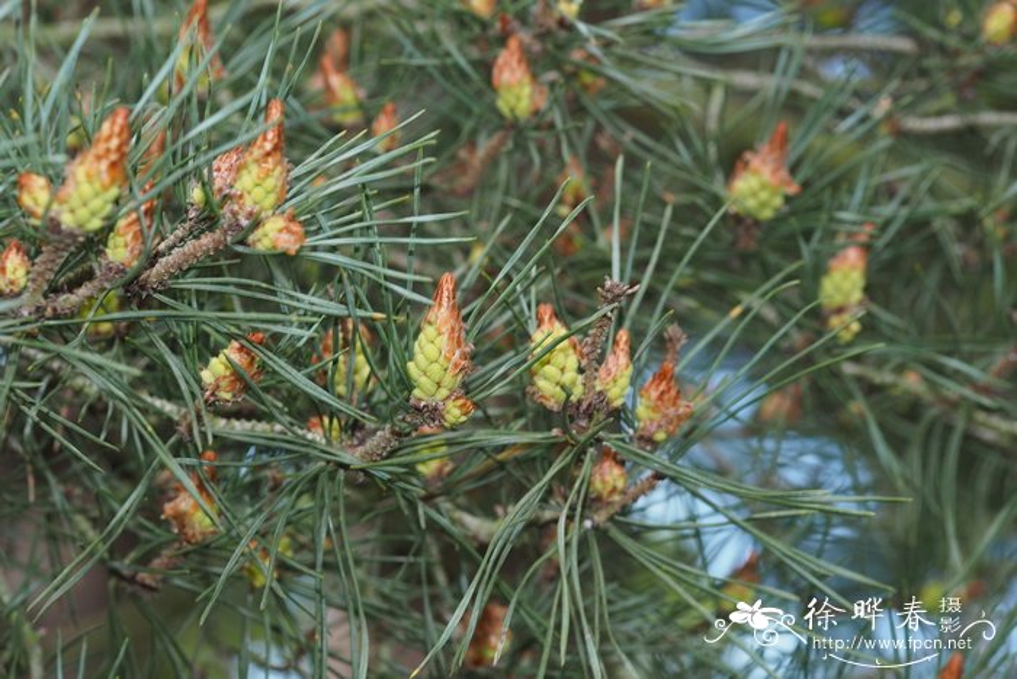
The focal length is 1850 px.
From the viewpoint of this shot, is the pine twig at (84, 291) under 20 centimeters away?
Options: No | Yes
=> No
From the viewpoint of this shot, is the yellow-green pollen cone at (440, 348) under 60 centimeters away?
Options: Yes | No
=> Yes
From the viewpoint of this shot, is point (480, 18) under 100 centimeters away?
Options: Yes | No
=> Yes
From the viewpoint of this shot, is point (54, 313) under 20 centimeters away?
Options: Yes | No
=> No
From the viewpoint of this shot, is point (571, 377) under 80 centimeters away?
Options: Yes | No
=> Yes
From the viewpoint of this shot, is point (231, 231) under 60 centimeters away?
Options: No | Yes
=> Yes
